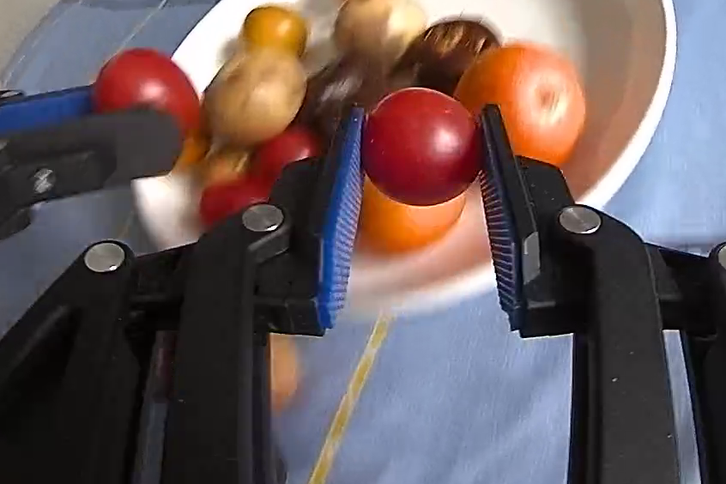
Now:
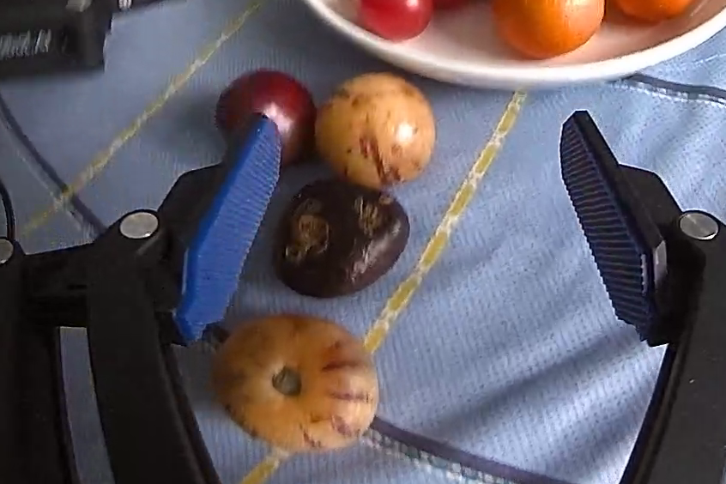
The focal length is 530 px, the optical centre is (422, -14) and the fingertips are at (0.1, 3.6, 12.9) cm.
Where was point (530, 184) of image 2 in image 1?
[412, 402]
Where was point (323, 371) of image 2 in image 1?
out of view
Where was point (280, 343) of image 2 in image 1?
out of view
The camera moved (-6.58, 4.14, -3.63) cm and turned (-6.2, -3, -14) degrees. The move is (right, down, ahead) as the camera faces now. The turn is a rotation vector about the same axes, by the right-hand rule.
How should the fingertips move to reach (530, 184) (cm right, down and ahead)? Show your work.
Match in image 1: (412, 402)
Lens distortion: too large to triangulate
Depth ≈ 18.1 cm
Right of the camera ≈ 3.9 cm
Down from the camera ≈ 7.2 cm
Offset = (right, down, depth) - fingertips = (3.9, 7.2, 18.1) - (0.1, 3.6, 12.9) = (3.8, 3.6, 5.2) cm
Between the fingers? no
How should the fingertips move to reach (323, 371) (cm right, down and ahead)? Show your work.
Match in image 1: out of view, so can't triangulate
Depth ≈ 11.1 cm
Right of the camera ≈ -2.6 cm
Down from the camera ≈ 10.2 cm
Offset = (right, down, depth) - fingertips = (-2.6, 10.2, 11.1) - (0.1, 3.6, 12.9) = (-2.7, 6.6, -1.8) cm
Between the fingers? no
